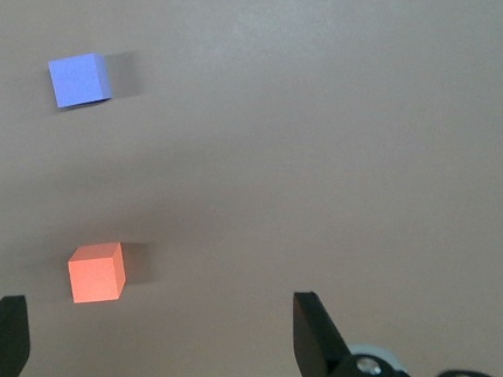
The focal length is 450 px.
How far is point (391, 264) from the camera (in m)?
0.660
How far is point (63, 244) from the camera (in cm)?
67.0
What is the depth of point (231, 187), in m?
0.651
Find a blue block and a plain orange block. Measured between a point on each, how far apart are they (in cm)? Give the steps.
Blue block: pixel (79, 76), depth ≈ 57.6 cm
Plain orange block: pixel (96, 264), depth ≈ 60.8 cm
Offset in the image plane ≈ 24.9 cm
Depth offset = 60.8 - 57.6 = 3.2 cm
Distance = √(offset in the image plane² + depth offset²) = √(24.9² + 3.2²) = 25.1 cm
